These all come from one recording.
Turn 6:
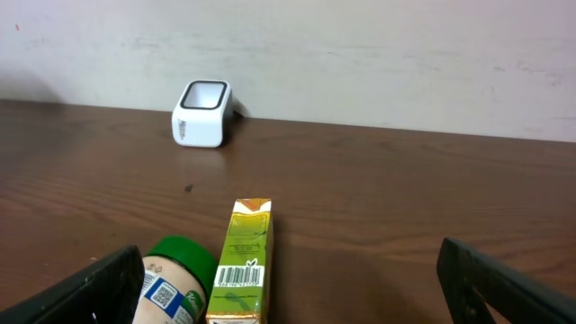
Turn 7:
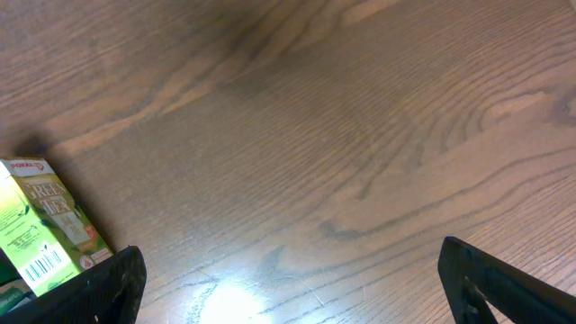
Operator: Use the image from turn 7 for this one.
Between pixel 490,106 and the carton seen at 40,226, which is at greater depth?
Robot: pixel 490,106
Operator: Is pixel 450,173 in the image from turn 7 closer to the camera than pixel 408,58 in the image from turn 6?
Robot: yes
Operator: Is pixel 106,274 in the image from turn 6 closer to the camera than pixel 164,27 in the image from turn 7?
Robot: yes
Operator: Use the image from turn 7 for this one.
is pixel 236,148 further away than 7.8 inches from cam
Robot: yes
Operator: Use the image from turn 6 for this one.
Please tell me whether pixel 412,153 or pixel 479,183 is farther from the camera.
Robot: pixel 412,153
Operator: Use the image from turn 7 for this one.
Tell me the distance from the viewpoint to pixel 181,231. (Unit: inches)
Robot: 12
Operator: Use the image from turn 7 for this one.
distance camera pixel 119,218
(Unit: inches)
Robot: 12
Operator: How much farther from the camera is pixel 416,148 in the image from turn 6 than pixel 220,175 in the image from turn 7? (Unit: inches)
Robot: 8
